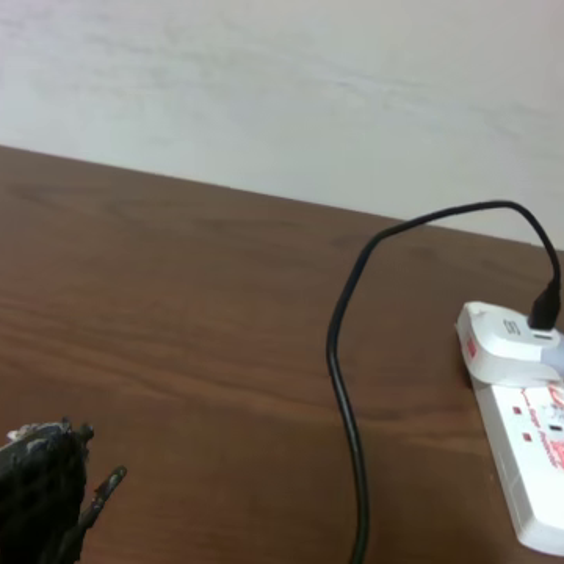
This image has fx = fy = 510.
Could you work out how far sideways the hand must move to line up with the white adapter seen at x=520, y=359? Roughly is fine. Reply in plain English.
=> Probably 126 millimeters right.
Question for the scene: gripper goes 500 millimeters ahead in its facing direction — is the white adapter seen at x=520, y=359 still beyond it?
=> Nope.
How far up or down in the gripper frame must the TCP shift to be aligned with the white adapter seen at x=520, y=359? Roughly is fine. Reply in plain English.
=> Go 114 millimeters down.
